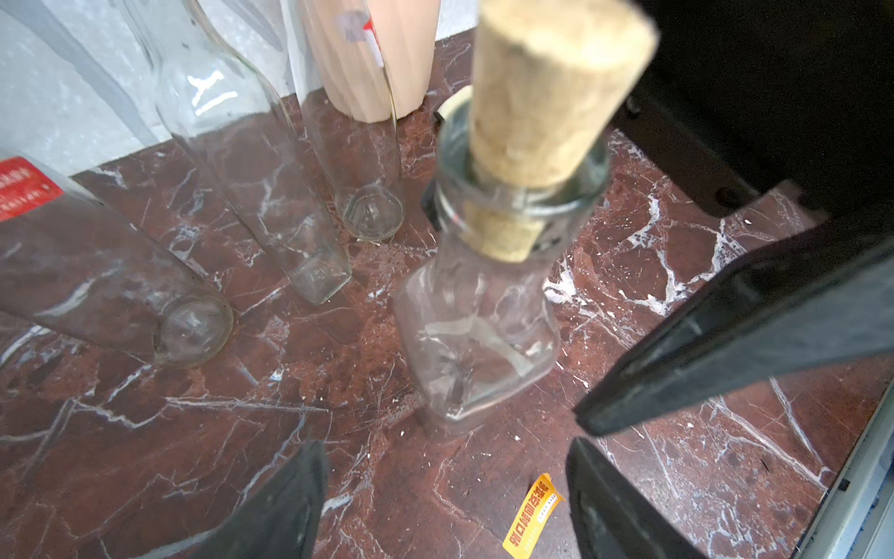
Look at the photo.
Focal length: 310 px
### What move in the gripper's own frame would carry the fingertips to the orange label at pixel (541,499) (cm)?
Approximately 7.6 centimetres right, 16.9 centimetres down and 8.4 centimetres forward.

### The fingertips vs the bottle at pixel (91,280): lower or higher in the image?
In the image, the fingertips appear lower than the bottle at pixel (91,280).

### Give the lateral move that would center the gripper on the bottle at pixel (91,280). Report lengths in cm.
Close to 21.1 centimetres left.

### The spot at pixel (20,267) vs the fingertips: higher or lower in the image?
In the image, the spot at pixel (20,267) appears higher than the fingertips.

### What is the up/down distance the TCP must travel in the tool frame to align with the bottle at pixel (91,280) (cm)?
Offset is 0.3 centimetres up.

